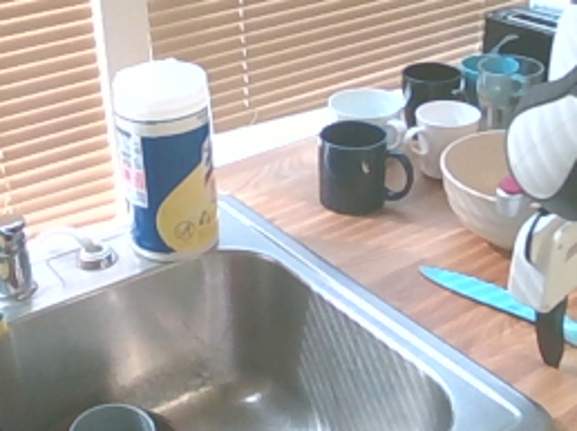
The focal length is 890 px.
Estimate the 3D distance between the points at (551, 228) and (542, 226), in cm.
0.7
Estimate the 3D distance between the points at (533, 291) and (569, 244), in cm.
5.1
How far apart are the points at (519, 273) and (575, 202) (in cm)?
15.3
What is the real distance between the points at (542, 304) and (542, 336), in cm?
8.6
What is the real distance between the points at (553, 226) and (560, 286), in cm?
5.8
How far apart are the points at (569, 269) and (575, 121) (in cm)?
21.5
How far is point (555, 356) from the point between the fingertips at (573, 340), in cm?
5.4
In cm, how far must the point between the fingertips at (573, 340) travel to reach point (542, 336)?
6.5
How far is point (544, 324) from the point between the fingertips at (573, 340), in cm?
7.7
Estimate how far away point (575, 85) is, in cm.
58.5
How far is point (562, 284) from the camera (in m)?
0.75
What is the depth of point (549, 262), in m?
0.72
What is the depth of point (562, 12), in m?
0.71
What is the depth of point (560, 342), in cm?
80.1
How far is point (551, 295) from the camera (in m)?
0.74
